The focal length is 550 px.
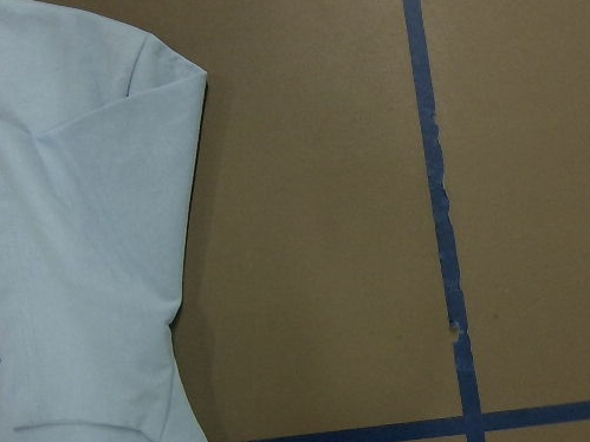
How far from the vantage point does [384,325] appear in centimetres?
30.6

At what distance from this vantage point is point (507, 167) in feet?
1.018

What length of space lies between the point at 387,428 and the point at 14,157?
273 mm

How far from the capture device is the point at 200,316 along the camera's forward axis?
31.7 cm

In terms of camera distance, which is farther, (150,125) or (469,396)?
(150,125)

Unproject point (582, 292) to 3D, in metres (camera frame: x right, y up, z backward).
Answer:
(0.159, -0.039, -0.298)

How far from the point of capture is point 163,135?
32.4cm

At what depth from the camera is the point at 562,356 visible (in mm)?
295

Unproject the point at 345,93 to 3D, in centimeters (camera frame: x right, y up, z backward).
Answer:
(3.0, 7.5, -32.5)

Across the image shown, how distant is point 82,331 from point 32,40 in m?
0.183

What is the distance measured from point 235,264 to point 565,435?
0.205 metres

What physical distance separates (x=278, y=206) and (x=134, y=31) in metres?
0.137

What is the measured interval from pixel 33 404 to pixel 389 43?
0.296 meters

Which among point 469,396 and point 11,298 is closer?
point 469,396

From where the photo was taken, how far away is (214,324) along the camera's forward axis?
0.316 metres

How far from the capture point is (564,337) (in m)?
0.296

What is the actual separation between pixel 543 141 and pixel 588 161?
2.7cm

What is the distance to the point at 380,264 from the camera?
0.311 meters

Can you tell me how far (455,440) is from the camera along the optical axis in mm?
295

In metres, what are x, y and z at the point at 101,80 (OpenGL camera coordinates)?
(-0.118, 0.085, -0.337)
